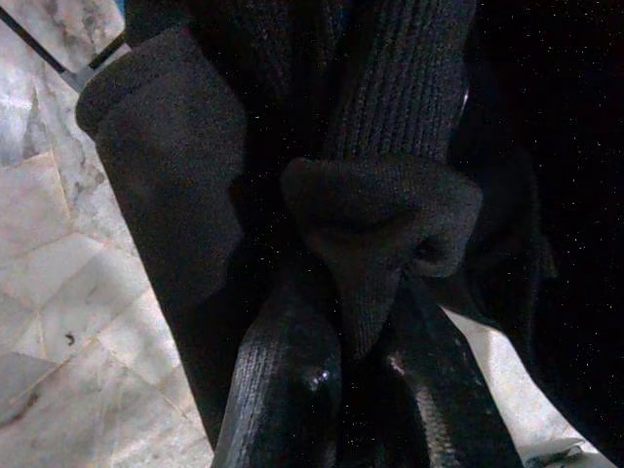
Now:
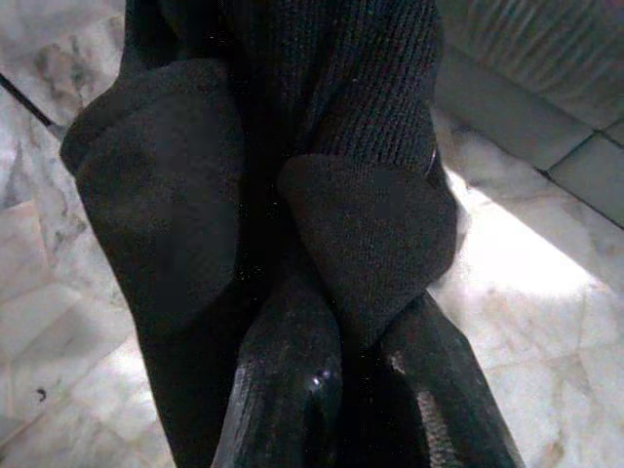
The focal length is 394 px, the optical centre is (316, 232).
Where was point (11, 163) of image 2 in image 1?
[27, 112]
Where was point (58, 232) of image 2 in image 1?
[76, 183]
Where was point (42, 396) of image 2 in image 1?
[70, 340]
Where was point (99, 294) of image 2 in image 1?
[120, 245]
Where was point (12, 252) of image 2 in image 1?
[34, 202]
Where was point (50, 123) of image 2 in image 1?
[63, 70]
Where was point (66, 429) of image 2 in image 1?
[94, 371]
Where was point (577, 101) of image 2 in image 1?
out of view
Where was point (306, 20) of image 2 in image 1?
moved
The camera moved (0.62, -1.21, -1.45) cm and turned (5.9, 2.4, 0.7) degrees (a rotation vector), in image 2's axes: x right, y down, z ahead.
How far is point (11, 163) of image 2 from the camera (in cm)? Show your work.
Same point in image 1: (27, 112)
Lens distortion: small
Corrected for the turn = (27, 112) rotated by (-5.9, -2.4, -0.7) degrees = (7, 156)
Parallax in y = 156 - 163 = -7 px, too small to triangulate
Estimated depth: about 82.1 cm
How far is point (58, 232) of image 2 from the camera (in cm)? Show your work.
Same point in image 1: (76, 183)
Lens distortion: small
Corrected for the turn = (76, 183) rotated by (-5.9, -2.4, -0.7) degrees = (54, 226)
Parallax in y = 226 - 232 = -6 px, too small to triangulate
Estimated depth: about 77.7 cm
